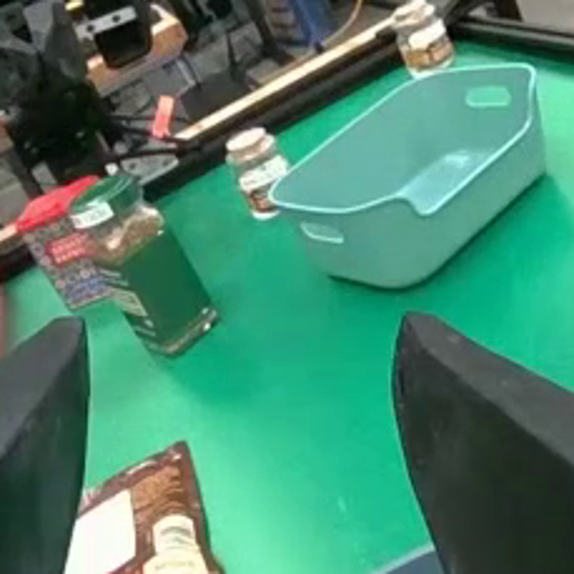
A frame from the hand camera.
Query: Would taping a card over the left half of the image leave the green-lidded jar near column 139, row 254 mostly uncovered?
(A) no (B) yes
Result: A
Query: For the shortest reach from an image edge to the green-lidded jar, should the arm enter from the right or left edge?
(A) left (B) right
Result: A
